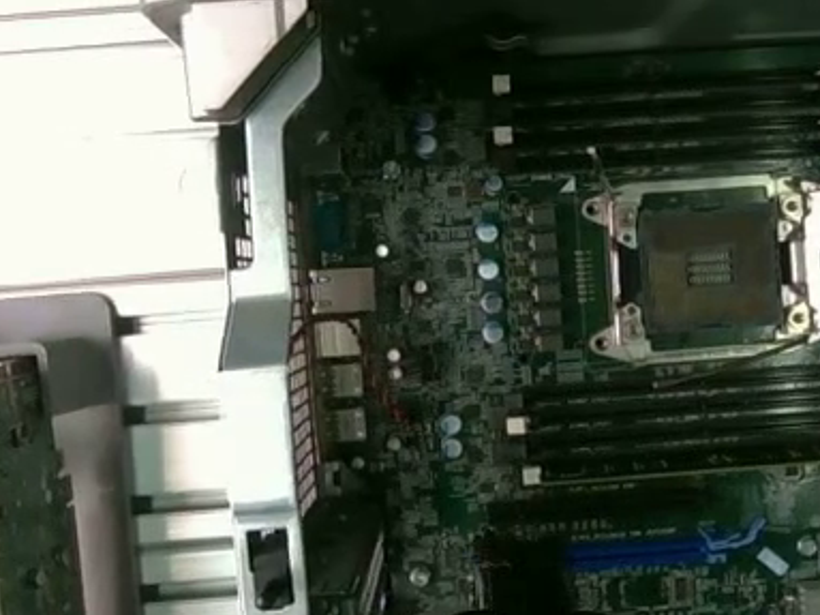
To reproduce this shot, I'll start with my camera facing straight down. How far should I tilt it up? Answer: Approx. 4°.
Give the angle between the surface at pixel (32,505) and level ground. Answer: Approx. 88°.
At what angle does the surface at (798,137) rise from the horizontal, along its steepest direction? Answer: Approx. 5°.
